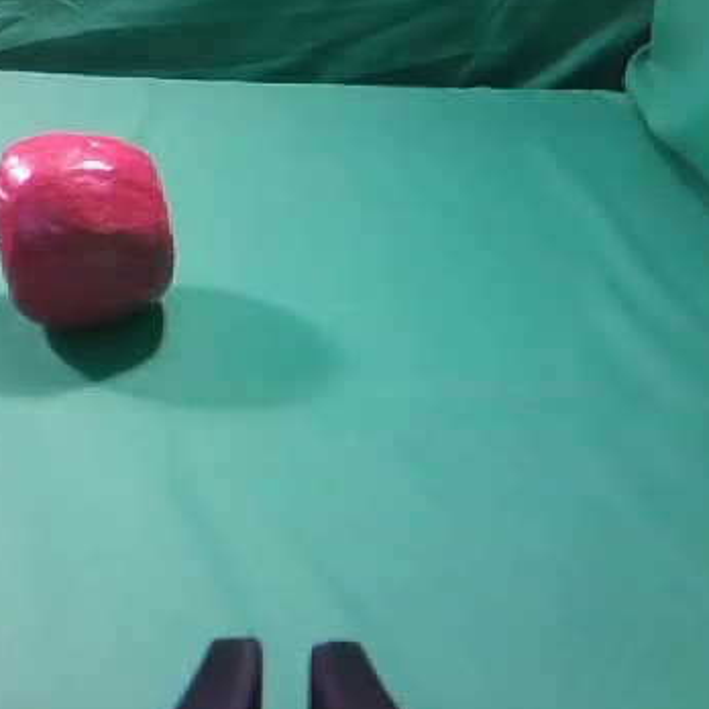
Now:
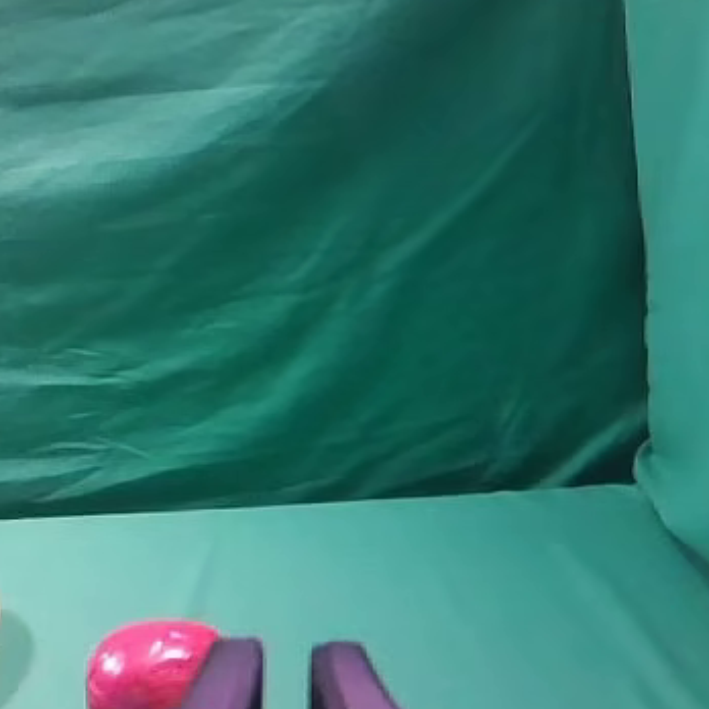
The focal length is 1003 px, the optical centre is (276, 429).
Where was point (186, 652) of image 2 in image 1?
[108, 165]
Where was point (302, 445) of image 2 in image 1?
[261, 13]
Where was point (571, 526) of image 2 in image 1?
[550, 125]
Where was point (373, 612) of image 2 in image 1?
[324, 186]
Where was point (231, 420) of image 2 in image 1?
out of view
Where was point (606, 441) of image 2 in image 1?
[601, 42]
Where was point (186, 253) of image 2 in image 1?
out of view
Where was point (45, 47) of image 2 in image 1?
out of view
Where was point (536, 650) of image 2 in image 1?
[496, 233]
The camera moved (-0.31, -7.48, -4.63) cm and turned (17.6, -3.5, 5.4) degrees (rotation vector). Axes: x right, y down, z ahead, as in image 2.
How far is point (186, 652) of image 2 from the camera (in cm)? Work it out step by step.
Same point in image 1: (108, 165)
Lens distortion: small
Without the rotation = (108, 165) rotated by (-17.6, 3.5, -5.4) degrees = (166, 493)
Parallax in y = 493 - 652 = -159 px
Pixels from centre = 493 - 429 = 64 px
Depth = (focal length · move down - pixels from centre · move ahead) / parallax = (1003 · (-7.48) - 64 · (-4.63)) / (-159) = (-7502.44 - (-296.32)) / (-159) = -7206.12 / (-159) = 45.3 cm
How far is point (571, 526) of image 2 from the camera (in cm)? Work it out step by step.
Same point in image 1: (550, 125)
Lens distortion: small
Without the rotation = (550, 125) rotated by (-17.6, 3.5, -5.4) degrees = (588, 413)
Parallax in y = 413 - 526 = -113 px
Pixels from centre = 413 - 429 = -16 px
Depth = (focal length · move down - pixels from centre · move ahead) / parallax = (1003 · (-7.48) - (-16) · (-4.63)) / (-113) = (-7502.44 - 74.08) / (-113) = -7576.52 / (-113) = 67.0 cm
